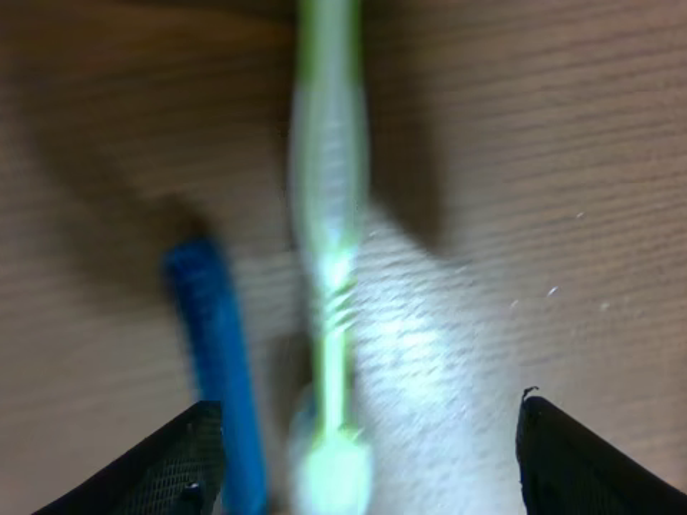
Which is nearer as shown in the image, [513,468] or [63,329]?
[513,468]

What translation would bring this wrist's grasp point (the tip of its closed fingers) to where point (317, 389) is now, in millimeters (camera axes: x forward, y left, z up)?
(25, 10, 0)

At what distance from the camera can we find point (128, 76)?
8.9 centimetres

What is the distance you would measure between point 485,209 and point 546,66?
3.3 centimetres

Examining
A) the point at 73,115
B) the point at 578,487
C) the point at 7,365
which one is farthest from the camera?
the point at 7,365

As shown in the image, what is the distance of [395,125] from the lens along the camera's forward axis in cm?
9.9

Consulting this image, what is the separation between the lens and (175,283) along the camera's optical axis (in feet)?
0.34

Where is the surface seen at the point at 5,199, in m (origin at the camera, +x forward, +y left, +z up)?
(0.096, 0.068, 0.012)

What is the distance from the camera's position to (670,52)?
0.10 metres

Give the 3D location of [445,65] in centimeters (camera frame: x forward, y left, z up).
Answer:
(9.4, -2.1, 4.0)

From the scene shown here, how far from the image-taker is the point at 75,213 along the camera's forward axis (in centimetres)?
9.9

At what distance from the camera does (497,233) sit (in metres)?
0.11

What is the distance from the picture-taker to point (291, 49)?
0.295 feet

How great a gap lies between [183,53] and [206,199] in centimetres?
2.9

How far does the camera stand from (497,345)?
12.8cm

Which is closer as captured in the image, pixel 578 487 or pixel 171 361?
pixel 578 487

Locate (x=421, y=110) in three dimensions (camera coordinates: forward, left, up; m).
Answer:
(0.098, -0.017, 0.031)

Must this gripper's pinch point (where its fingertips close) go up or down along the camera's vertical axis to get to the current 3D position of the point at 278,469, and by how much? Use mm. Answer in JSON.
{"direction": "down", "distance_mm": 29}

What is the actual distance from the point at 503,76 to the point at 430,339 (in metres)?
0.07

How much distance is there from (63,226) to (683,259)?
154mm

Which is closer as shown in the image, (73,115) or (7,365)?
(73,115)

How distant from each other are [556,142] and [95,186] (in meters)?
0.10

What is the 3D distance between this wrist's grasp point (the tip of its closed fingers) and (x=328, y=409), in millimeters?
26

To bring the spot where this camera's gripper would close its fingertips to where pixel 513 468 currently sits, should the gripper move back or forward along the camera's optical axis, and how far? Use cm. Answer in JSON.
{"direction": "back", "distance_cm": 1.9}

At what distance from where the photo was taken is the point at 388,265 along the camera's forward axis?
0.370 ft

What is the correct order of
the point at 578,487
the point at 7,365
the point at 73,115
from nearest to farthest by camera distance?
the point at 578,487 < the point at 73,115 < the point at 7,365
